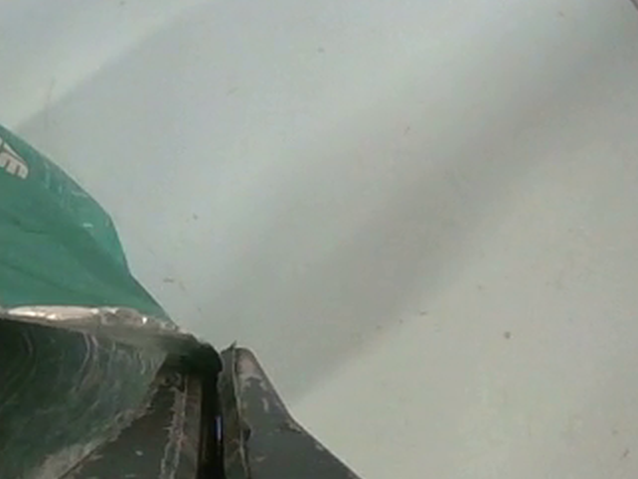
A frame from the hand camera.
Estimate the distance from the camera to the spot at [452, 112].
roughly 22.9 inches
Using depth, how far is the spot at [303, 60] from the spot at [388, 370]?
roughly 8.0 inches
How long would a straight line from the spot at [340, 10] to the spot at [330, 144] be?
roughly 3.7 inches
Depth to the spot at [388, 370], please.
roughly 20.5 inches
